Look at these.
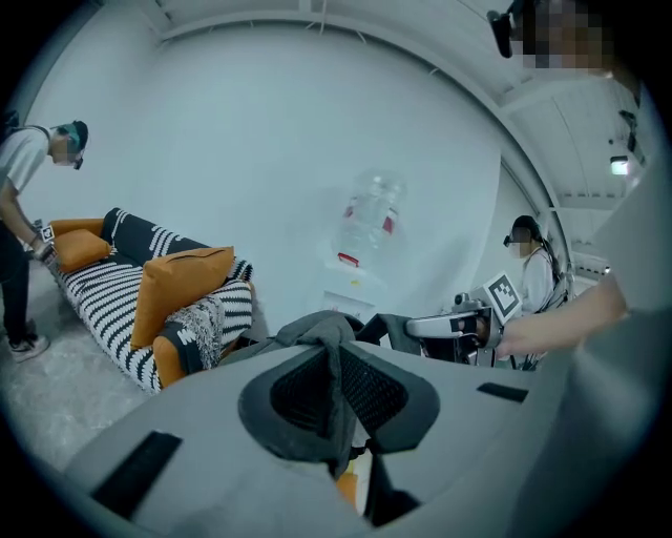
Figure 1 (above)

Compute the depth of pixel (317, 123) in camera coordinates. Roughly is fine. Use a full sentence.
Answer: Relative to the camera, pixel (317, 123) sits at a depth of 82 cm.
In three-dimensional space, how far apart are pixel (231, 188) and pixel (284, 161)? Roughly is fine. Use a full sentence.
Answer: A straight line from pixel (231, 188) to pixel (284, 161) would be 38 cm long.
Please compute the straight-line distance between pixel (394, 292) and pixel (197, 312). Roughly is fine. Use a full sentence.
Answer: The estimated distance from pixel (197, 312) to pixel (394, 292) is 109 cm.
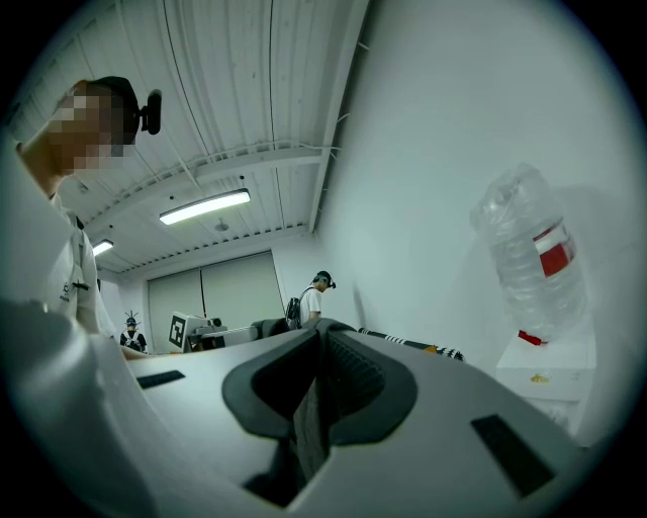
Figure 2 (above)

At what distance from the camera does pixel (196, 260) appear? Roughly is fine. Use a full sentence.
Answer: The camera sees pixel (196, 260) at a depth of 299 cm.
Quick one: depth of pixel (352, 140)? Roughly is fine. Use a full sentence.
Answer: Pixel (352, 140) appears at a camera distance of 132 cm.
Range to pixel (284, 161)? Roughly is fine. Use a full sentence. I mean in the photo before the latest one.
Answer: Seen from the camera, pixel (284, 161) lies at a depth of 85 cm.
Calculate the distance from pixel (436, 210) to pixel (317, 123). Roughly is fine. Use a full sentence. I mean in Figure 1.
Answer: Measured in 3D, the distance from pixel (436, 210) to pixel (317, 123) is 101 cm.
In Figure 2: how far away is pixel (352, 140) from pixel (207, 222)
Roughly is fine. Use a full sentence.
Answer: distance from pixel (207, 222) to pixel (352, 140) is roughly 271 cm
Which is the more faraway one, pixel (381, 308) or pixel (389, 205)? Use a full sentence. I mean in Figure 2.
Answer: As for pixel (381, 308) and pixel (389, 205), the farther away is pixel (381, 308).
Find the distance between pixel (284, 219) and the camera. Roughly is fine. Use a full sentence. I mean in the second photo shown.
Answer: Measured from the camera, pixel (284, 219) is 318 cm away.
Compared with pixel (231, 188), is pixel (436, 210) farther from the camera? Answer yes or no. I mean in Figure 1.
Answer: Yes
